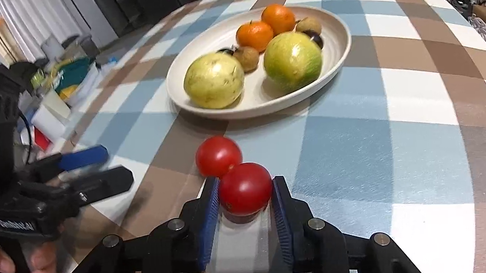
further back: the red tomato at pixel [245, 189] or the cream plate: The cream plate
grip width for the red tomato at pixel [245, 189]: 3.1 centimeters
